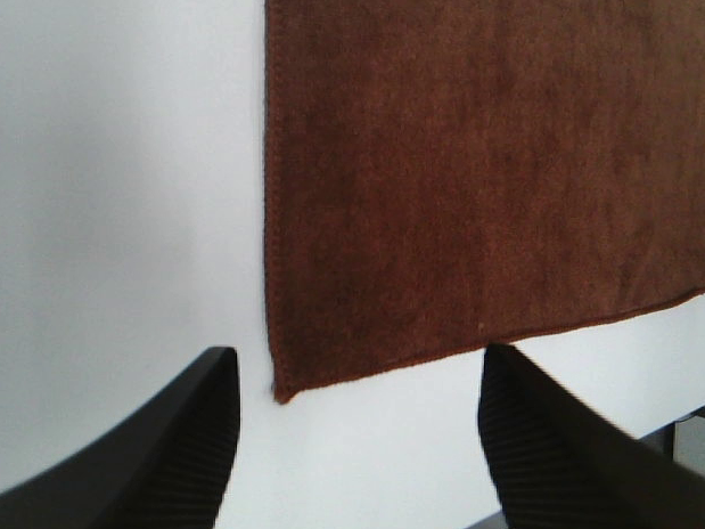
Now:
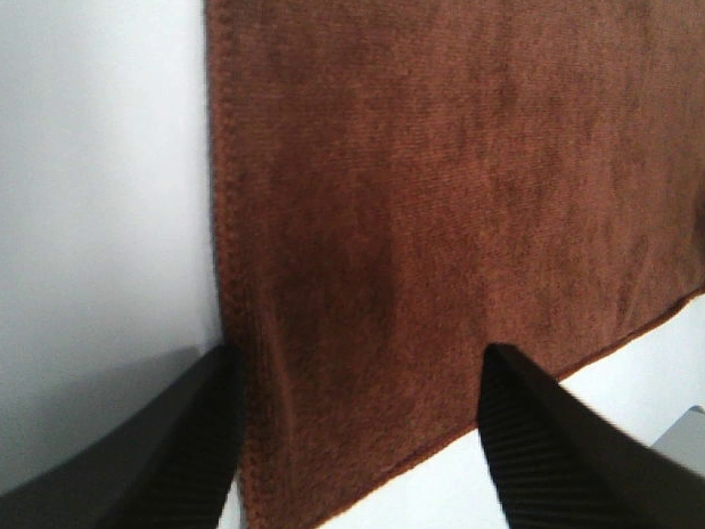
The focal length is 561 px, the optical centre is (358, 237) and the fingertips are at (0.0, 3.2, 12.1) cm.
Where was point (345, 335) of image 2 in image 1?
[360, 249]
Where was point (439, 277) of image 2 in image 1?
[440, 220]
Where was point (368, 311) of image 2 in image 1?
[379, 235]
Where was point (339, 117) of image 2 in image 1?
[359, 85]
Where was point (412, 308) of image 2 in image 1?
[417, 240]
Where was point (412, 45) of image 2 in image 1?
[420, 36]
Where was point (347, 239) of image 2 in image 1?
[364, 176]
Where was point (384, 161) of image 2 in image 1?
[395, 121]
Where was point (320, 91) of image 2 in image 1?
[345, 64]
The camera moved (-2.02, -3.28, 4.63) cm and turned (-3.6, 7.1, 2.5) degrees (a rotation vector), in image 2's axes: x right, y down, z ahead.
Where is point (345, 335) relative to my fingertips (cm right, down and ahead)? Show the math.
In image 1: (360, 249)
Lens distortion: small
With the camera's turn undone = (360, 249) rotated by (3.6, -7.1, -2.5) degrees = (290, 215)
Shift in y = 215 - 335 = -120 px
Pixels from centre = 215 - 237 = -22 px
Depth = (focal length * move down - pixels from centre * move ahead) / shift = (561 * (-3.28) - (-22) * 4.63) / (-120) = (-1840.08 - (-101.86)) / (-120) = -1738.22 / (-120) = 14.5 cm
Right of the camera = (x - centre x) * depth / focal length = (345 - 358) * 14.5 / 561 = -0.3 cm
Down from the camera = (y - centre y) * depth / focal length = (335 - 237) * 14.5 / 561 = 2.5 cm
From the fingertips = (right, down, depth) - fingertips = (-0.3, 2.5, 14.5) - (0.0, 3.2, 12.1) = (-0.3, -0.7, 2.4) cm
Between the fingers? no
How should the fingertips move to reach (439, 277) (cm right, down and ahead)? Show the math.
In image 1: (440, 220)
Lens distortion: small
With the camera's turn undone = (440, 220) rotated by (3.6, -7.1, -2.5) degrees = (369, 183)
Shift in y = 183 - 277 = -94 px
Pixels from centre = 183 - 237 = -54 px
Depth = (focal length * move down - pixels from centre * move ahead) / shift = (561 * (-3.28) - (-54) * 4.63) / (-94) = (-1840.08 - (-250.02)) / (-94) = -1590.06 / (-94) = 16.9 cm
Right of the camera = (x - centre x) * depth / focal length = (439 - 358) * 16.9 / 561 = 2.4 cm
Down from the camera = (y - centre y) * depth / focal length = (277 - 237) * 16.9 / 561 = 1.2 cm
From the fingertips = (right, down, depth) - fingertips = (2.4, 1.2, 16.9) - (0.0, 3.2, 12.1) = (2.4, -2.0, 4.8) cm
Between the fingers? no
